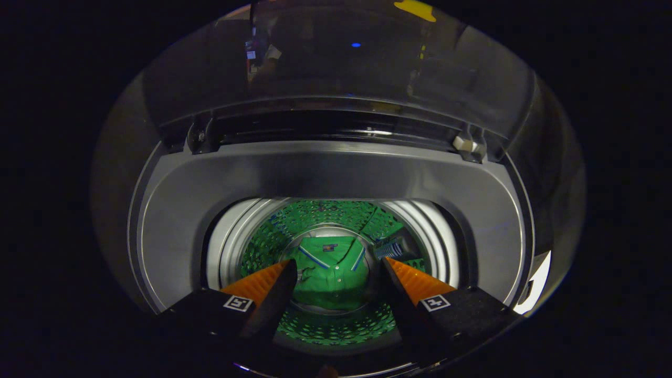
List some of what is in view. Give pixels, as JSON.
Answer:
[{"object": "grey top panel", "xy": [336, 168]}, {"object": "green shirt", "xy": [331, 273]}, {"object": "transparent lid", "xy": [357, 63]}, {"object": "washing machine drum", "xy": [315, 215]}]

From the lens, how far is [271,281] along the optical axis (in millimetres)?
105

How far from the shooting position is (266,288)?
0.093m

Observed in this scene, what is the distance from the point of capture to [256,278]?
4.16 inches
